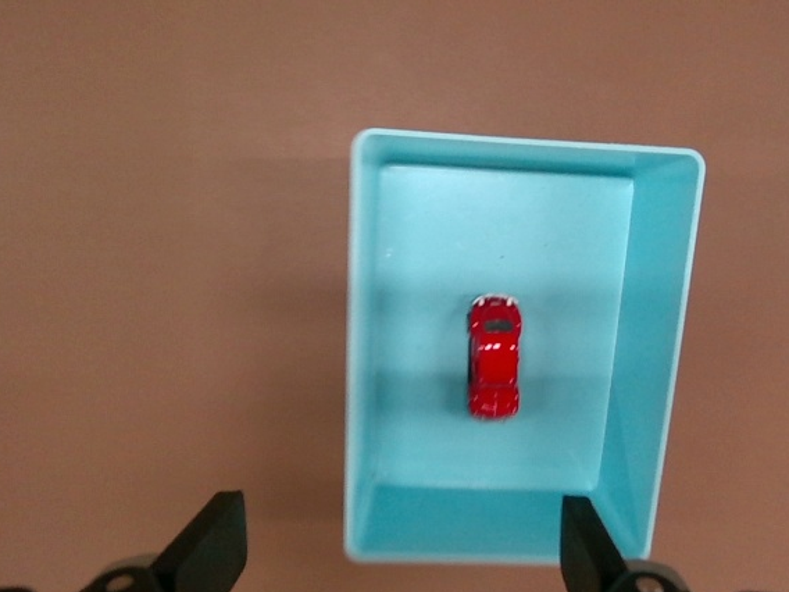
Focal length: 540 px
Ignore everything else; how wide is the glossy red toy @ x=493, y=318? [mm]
40

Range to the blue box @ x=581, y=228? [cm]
47.4

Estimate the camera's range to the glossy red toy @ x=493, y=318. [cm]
45.2

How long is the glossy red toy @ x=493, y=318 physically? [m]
0.108

